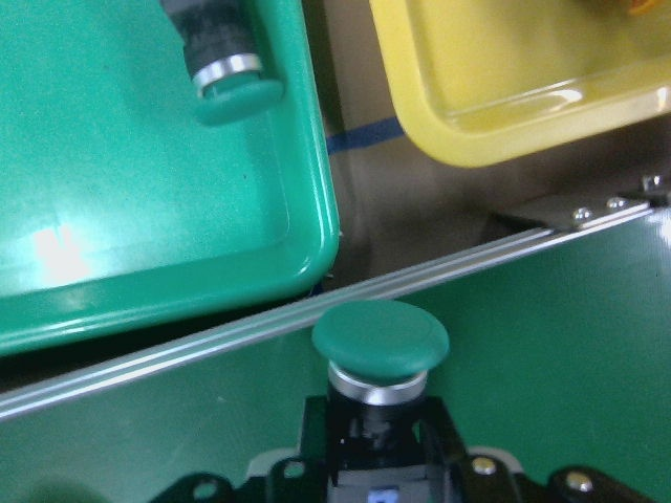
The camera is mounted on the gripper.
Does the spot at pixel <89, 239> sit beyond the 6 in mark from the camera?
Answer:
Yes.
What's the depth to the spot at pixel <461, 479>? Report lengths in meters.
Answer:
I'd say 0.108 m.
